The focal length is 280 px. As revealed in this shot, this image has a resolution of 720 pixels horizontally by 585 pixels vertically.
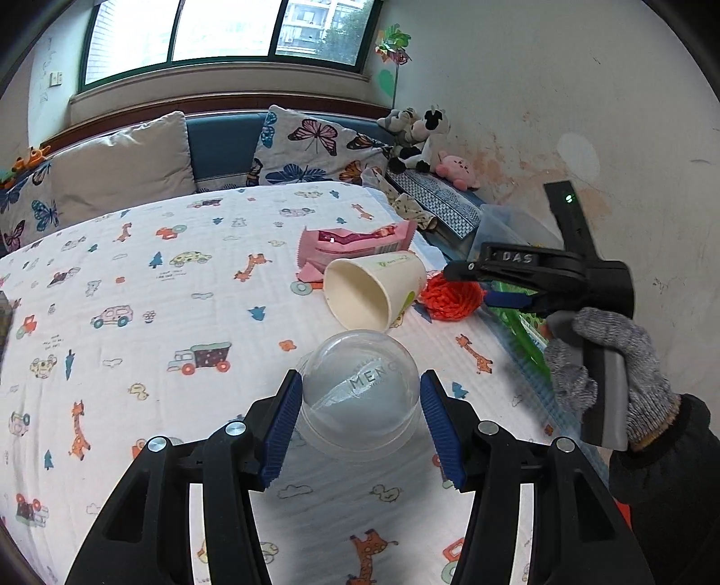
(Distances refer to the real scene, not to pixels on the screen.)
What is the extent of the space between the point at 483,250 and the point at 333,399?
0.494 feet

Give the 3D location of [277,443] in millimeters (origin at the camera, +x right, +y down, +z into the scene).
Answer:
(-27, 44, 80)

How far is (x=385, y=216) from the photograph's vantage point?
1.435 ft

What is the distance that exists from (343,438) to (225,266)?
233 mm

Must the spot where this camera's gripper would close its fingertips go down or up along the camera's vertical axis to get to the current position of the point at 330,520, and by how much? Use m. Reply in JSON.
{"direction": "down", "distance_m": 0.100}

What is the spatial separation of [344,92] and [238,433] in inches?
81.68

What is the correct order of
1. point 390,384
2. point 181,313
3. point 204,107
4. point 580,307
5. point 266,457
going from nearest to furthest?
1. point 266,457
2. point 390,384
3. point 580,307
4. point 181,313
5. point 204,107

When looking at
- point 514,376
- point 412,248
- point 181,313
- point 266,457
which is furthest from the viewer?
point 412,248

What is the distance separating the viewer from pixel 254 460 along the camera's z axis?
0.220ft

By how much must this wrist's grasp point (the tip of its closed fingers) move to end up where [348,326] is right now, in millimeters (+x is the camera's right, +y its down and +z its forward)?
(-10, -17, 124)

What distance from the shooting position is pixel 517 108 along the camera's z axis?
2.567 ft

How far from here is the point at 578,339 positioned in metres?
0.16

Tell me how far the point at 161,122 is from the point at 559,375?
120.0 centimetres

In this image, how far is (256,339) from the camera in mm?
222

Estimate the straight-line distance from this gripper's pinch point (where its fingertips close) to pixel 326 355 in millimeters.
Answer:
20

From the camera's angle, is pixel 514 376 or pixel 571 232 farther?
pixel 514 376

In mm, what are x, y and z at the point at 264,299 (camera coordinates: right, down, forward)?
(-90, -7, 256)

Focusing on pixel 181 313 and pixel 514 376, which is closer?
pixel 181 313

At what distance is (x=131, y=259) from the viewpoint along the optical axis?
24.8 cm

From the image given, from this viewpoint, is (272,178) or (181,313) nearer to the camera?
(181,313)

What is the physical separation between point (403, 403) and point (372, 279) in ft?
0.42

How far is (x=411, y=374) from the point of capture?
0.422 ft

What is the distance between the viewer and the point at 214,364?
19.5 centimetres

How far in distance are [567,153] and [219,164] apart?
1.34 meters

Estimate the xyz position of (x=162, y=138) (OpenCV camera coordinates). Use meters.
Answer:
(-0.687, -0.589, 0.651)

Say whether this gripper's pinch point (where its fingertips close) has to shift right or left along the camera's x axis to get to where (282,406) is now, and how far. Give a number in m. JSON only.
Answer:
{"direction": "left", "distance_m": 0.027}

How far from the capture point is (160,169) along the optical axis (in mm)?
696
